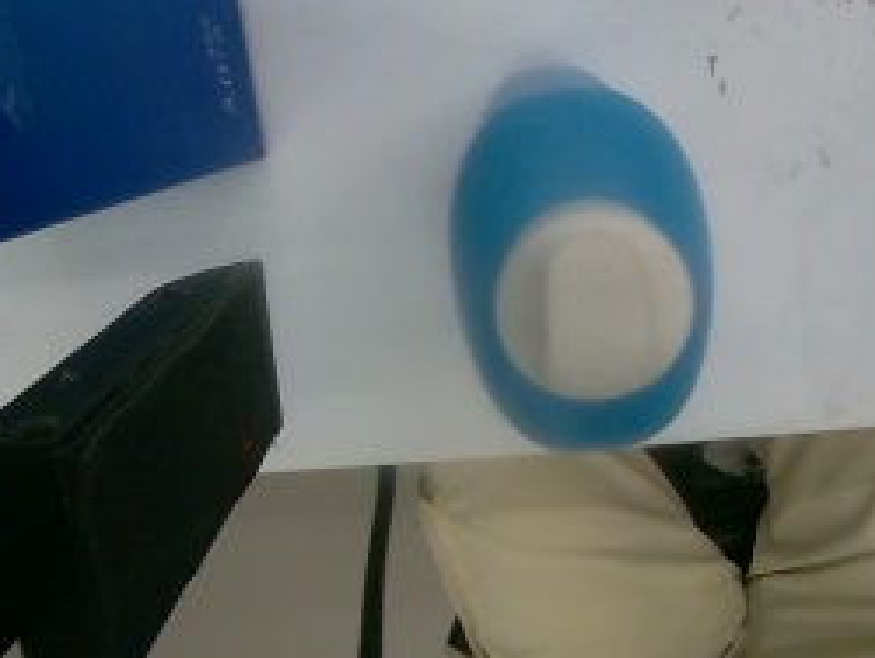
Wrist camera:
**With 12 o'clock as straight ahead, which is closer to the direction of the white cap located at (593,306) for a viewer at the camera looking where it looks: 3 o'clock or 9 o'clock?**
3 o'clock

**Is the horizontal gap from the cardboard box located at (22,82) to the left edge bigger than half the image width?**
no

